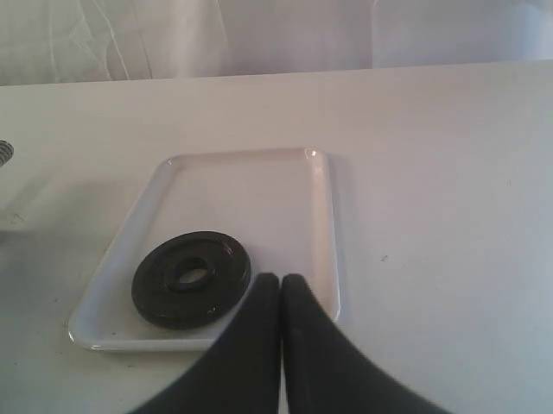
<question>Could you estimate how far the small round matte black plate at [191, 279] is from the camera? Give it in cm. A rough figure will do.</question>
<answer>34</answer>
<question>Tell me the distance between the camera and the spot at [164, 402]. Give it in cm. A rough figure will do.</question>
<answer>6</answer>
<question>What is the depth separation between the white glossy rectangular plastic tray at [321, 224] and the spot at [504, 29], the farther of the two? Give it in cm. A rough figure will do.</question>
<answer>23</answer>
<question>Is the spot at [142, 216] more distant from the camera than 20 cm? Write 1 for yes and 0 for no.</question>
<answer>1</answer>
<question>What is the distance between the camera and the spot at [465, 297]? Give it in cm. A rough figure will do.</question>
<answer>30</answer>
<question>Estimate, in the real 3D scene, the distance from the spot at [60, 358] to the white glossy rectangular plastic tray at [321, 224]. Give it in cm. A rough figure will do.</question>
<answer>22</answer>
